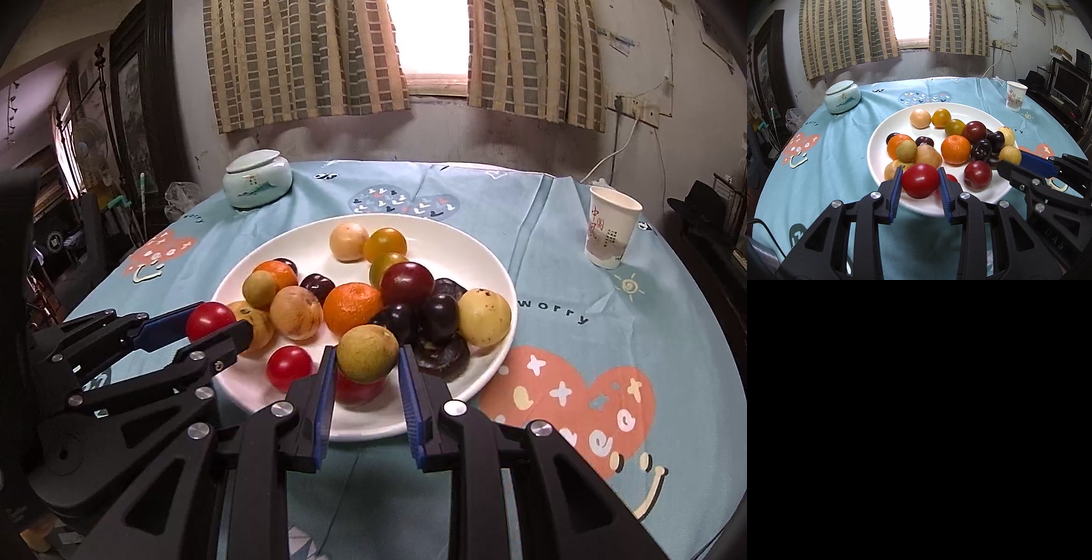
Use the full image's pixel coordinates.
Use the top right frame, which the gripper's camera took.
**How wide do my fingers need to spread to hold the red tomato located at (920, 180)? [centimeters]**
3.2

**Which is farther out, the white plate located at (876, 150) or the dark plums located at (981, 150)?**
white plate

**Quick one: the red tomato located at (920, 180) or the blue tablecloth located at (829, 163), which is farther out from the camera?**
blue tablecloth

